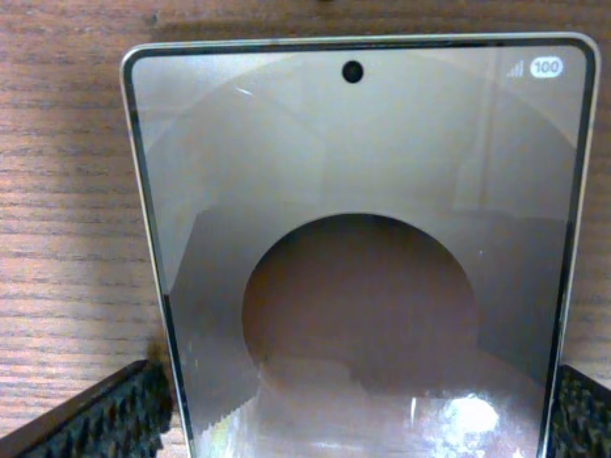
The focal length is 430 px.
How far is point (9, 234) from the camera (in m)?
0.086
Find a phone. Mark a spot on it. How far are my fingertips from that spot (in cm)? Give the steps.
Where the fingertips would meet: pixel (357, 388), depth: about 9.5 cm
Phone: pixel (361, 164), depth: about 7.3 cm
Forward = object depth - fingertip depth = 7.3 - 9.5 = -2.2 cm
Right of the fingertips: about 0.1 cm
Down from the fingertips: about -4.6 cm
Total distance = sqrt(forward^2 + right^2 + down^2) = sqrt((-2.2)^2 + 0.1^2 + (-4.6)^2) = 5.1 cm
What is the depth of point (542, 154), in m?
0.072
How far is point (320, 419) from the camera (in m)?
0.091
